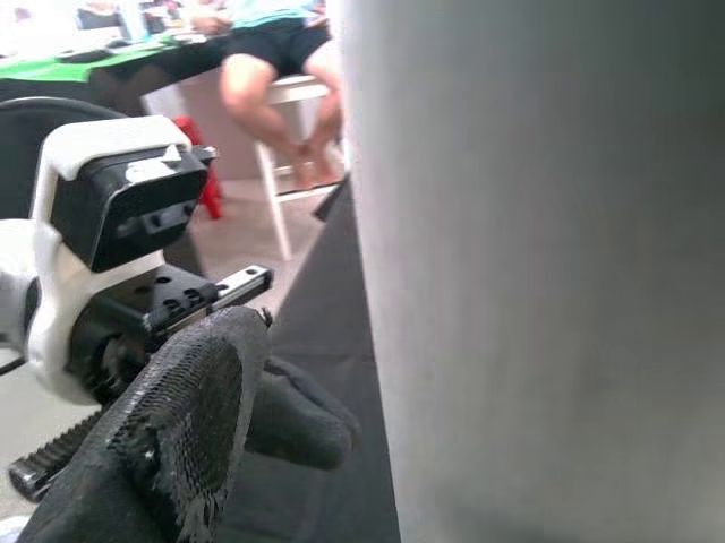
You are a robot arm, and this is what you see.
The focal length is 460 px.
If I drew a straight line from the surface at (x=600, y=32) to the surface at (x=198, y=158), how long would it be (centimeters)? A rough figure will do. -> 13 centimeters
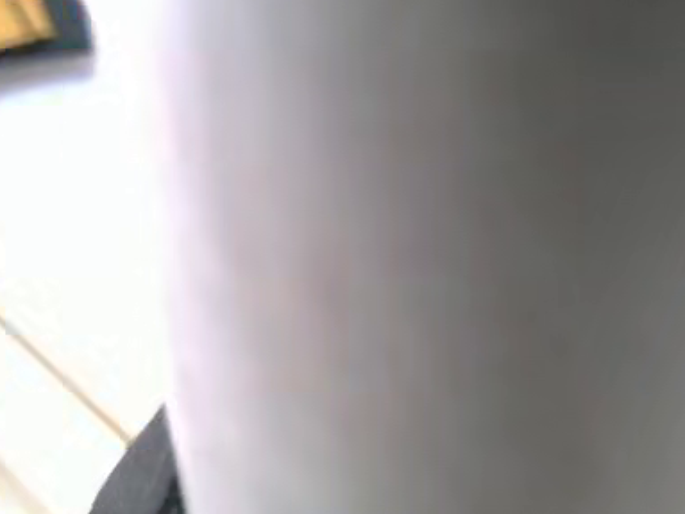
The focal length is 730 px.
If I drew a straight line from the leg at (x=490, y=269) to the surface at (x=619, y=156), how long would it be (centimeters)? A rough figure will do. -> 1 centimeter
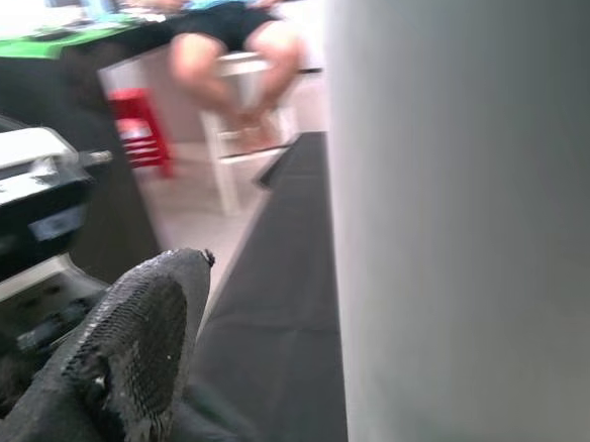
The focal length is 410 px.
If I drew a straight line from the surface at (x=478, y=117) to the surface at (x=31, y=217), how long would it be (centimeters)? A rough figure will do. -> 14 centimeters
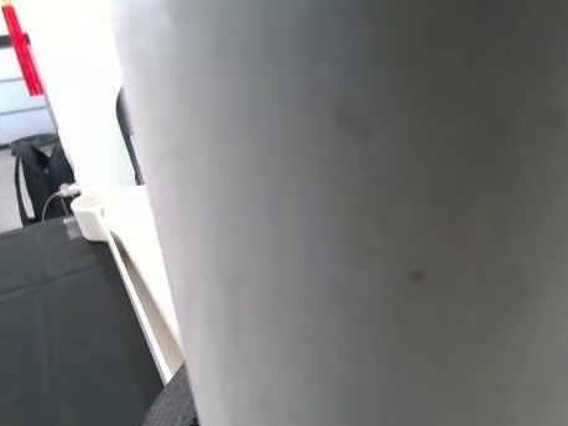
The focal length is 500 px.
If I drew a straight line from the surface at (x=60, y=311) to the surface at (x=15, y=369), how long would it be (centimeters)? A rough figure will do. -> 7 centimeters
